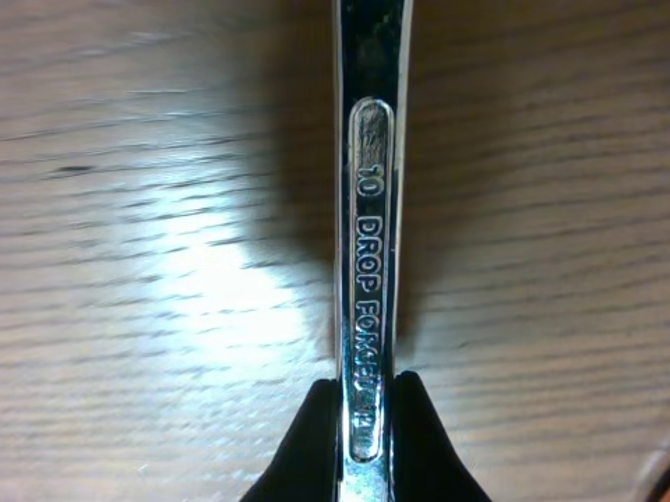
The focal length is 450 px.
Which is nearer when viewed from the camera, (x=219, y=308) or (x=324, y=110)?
(x=324, y=110)

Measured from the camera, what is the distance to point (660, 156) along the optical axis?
78mm

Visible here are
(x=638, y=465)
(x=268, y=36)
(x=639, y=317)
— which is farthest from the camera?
(x=638, y=465)

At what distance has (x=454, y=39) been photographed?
7.0 cm

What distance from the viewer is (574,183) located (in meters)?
0.08

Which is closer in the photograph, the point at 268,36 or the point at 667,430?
the point at 268,36

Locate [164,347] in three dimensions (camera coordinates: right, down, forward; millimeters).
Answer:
(-40, 22, 104)

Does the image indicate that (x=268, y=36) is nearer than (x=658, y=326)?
Yes

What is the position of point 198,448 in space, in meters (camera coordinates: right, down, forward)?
(-0.037, 0.053, 0.122)

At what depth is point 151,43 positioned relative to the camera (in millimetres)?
72

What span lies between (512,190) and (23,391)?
125mm

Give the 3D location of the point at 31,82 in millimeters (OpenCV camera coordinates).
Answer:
(-51, -28, 75)

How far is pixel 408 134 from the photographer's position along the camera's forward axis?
78mm

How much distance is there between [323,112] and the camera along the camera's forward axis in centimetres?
7.6

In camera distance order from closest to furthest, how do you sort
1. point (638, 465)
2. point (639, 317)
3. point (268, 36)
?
point (268, 36) < point (639, 317) < point (638, 465)

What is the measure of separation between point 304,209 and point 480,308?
4.3 centimetres

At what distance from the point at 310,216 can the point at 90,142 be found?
1.64 inches

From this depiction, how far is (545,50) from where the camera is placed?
0.07m

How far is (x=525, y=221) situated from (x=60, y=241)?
0.301 feet

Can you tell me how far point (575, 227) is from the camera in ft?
0.28

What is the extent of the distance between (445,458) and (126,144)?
0.07 m

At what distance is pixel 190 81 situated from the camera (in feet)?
0.24

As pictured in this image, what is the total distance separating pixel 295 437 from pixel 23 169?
69mm
